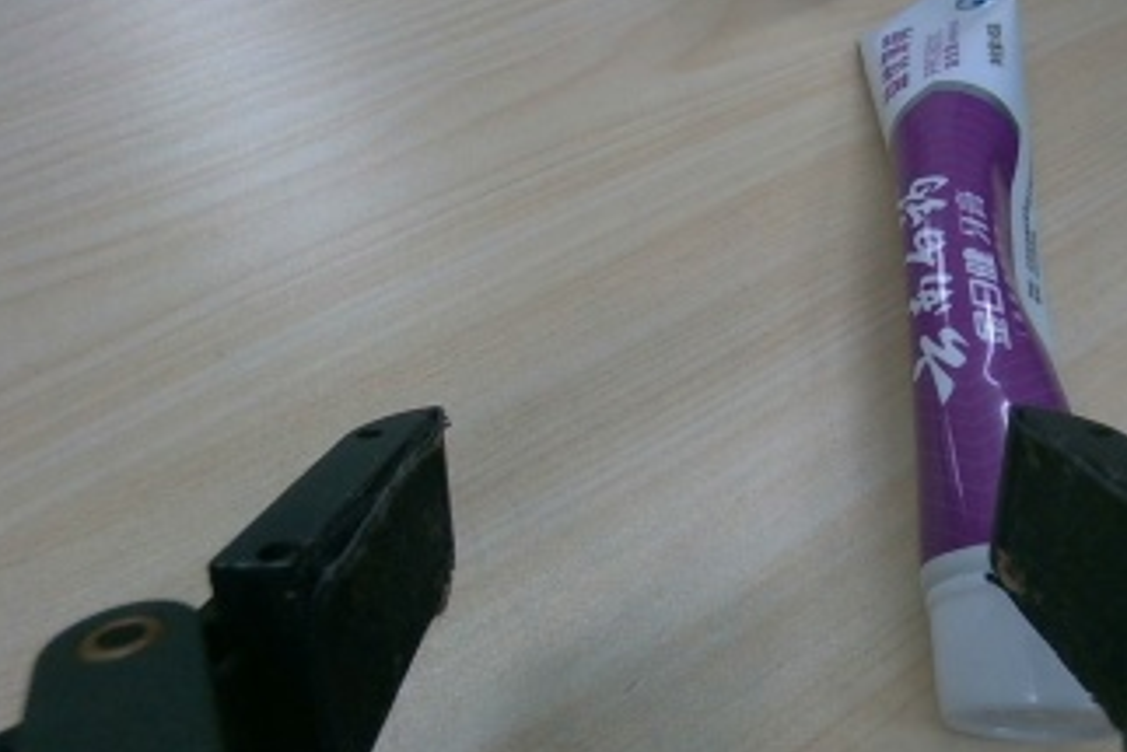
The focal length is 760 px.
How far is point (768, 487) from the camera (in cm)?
14.7
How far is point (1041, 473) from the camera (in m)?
0.084
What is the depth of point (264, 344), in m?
0.163
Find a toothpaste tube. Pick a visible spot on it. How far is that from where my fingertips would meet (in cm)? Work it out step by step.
Where the fingertips would meet: at (730, 446), depth ~ 11.4 cm
Toothpaste tube: at (939, 54), depth ~ 18.6 cm
Forward = object depth - fingertip depth = 18.6 - 11.4 = 7.2 cm
Right of the fingertips ~ 5.8 cm
Down from the fingertips ~ -9.2 cm
Total distance = sqrt(forward**2 + right**2 + down**2) = sqrt(7.2**2 + 5.8**2 + (-9.2)**2) = 13.0 cm
